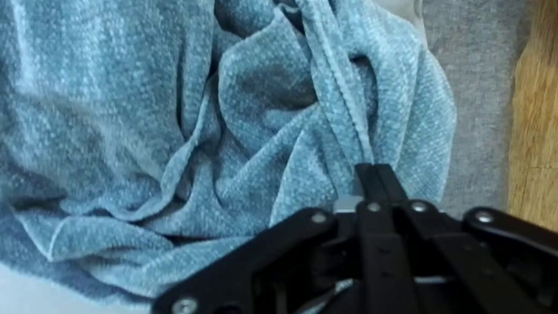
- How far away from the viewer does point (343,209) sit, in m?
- 0.136 meters
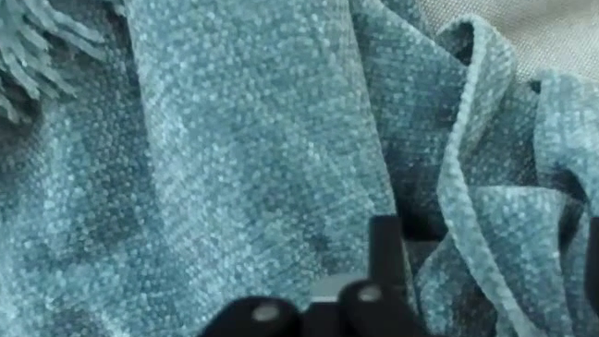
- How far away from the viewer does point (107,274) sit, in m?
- 0.216 meters
